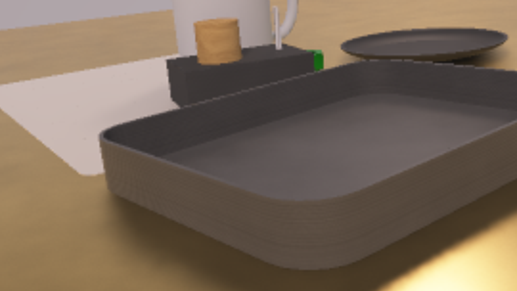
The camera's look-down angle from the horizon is 17°.
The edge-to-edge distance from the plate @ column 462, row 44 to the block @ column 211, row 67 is 3 inches.
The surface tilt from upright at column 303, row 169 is 90°.
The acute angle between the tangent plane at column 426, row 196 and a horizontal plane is 90°.
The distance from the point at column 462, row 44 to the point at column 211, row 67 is 11 inches.
